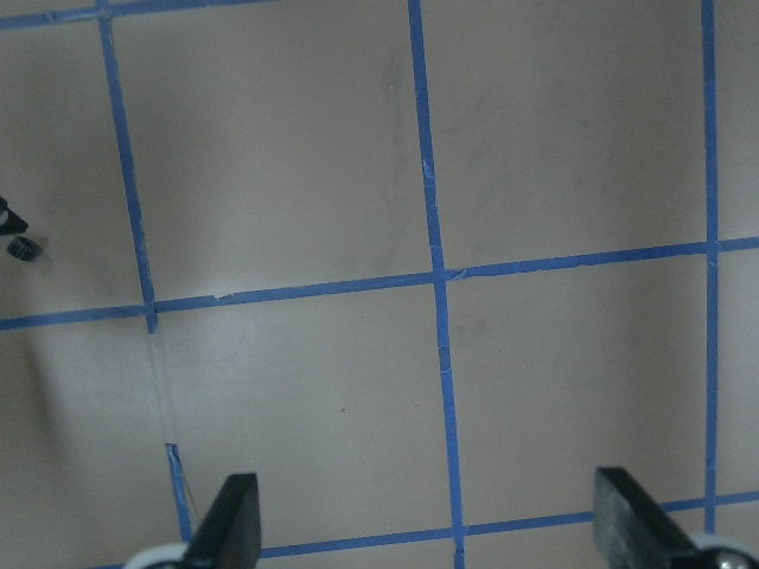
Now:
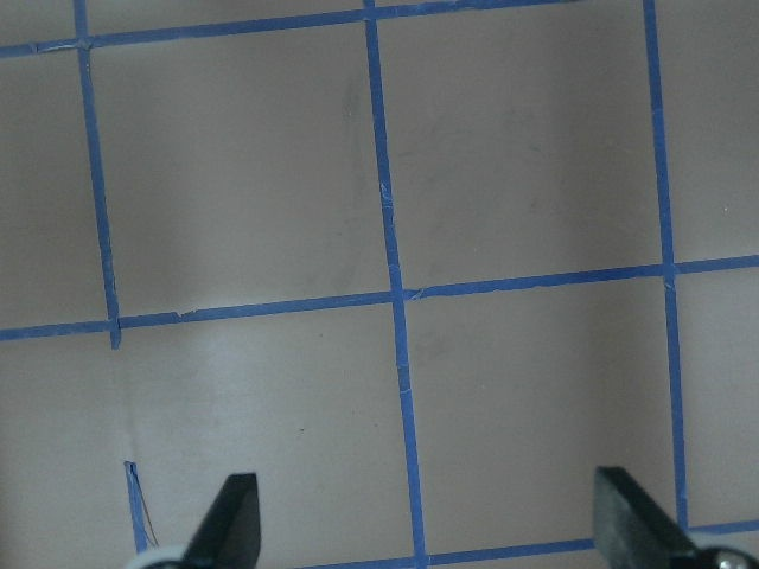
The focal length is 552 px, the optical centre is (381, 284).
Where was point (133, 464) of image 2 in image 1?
[174, 445]
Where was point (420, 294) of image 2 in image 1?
[462, 275]
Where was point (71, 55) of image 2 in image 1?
[91, 25]
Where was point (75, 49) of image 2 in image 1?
[95, 18]
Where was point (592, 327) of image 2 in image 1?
[633, 306]
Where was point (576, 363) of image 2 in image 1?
[616, 342]
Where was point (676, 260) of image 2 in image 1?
[720, 237]
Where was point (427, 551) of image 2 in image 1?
[464, 522]
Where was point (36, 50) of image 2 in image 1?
[53, 18]
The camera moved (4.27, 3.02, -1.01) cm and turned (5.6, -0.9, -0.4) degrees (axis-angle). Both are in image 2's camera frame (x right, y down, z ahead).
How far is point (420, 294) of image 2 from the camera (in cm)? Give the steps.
Match in image 1: (462, 275)
Lens distortion: small
Corrected for the turn = (462, 275) rotated by (-5.6, 0.9, 0.4) degrees = (471, 330)
Parallax in x = 471 - 420 = 51 px
Pixels from centre = 471 - 381 = 90 px
Depth = (focal length × move right - pixels from centre × move ahead) / parallax = (552 × 4.27 - 90 × (-1.01)) / 51 = (2357.04 - (-90.9)) / 51 = 2447.94 / 51 = 48.0 cm
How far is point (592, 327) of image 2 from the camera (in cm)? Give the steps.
Match in image 1: (633, 306)
Lens distortion: small
Corrected for the turn = (633, 306) rotated by (-5.6, 0.9, 0.4) degrees = (646, 363)
Parallax in x = 646 - 592 = 54 px
Pixels from centre = 646 - 381 = 265 px
Depth = (focal length × move right - pixels from centre × move ahead) / parallax = (552 × 4.27 - 265 × (-1.01)) / 54 = (2357.04 - (-267.65)) / 54 = 2624.69 / 54 = 48.6 cm
